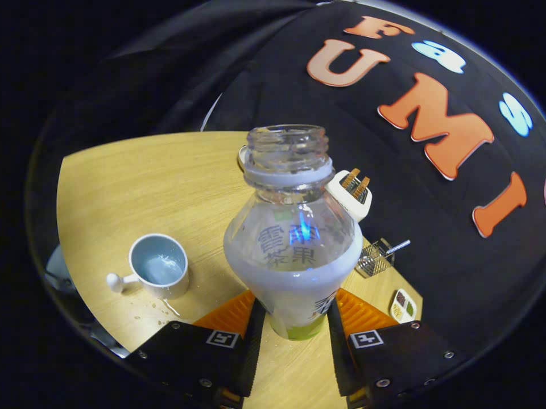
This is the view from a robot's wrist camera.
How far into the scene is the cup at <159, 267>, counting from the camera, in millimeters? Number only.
223
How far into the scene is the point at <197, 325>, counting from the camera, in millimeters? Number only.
78
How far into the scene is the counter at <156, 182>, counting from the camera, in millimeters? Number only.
343
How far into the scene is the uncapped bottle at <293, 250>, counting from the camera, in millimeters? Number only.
67
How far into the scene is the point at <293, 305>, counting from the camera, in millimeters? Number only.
77
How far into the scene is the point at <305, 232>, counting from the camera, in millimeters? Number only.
68
